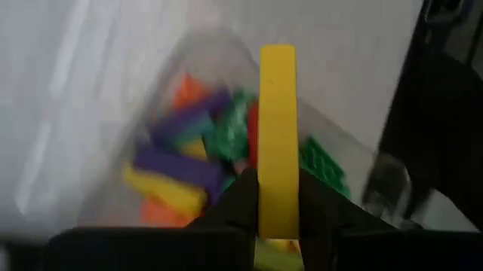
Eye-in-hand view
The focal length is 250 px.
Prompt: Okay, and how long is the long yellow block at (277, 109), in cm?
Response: 7.3 cm

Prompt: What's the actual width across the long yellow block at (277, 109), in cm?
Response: 1.4 cm

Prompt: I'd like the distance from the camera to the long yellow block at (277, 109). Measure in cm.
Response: 9.0 cm

